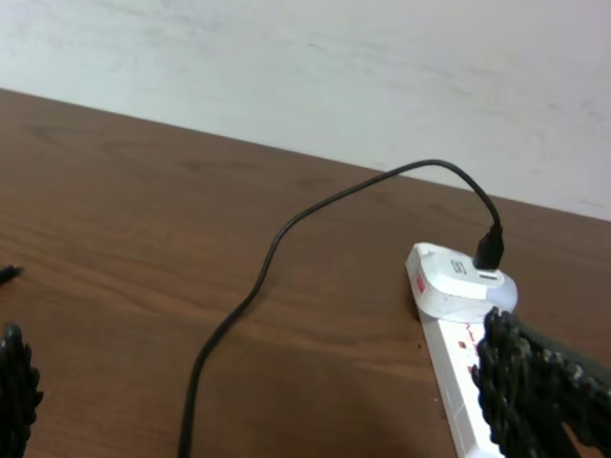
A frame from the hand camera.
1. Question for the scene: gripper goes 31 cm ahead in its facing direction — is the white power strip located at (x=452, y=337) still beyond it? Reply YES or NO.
NO
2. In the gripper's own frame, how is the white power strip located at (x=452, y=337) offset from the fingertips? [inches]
right: 5.8 in, then down: 5.8 in, then forward: 7.2 in
